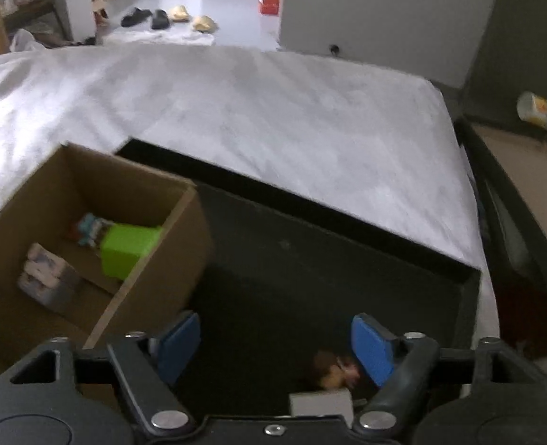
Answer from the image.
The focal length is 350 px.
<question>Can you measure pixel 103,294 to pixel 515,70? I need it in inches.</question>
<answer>~31.0 in</answer>
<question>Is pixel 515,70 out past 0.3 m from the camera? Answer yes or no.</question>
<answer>Yes</answer>
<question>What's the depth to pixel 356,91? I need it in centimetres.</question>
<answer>About 52.0 cm from the camera.</answer>
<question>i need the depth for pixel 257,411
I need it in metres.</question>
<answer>It's roughly 0.236 m from the lens.</answer>
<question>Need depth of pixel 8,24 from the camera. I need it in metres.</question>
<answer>Estimated at 0.976 m.</answer>
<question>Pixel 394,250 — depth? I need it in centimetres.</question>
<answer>I'd say 31.7 cm.</answer>
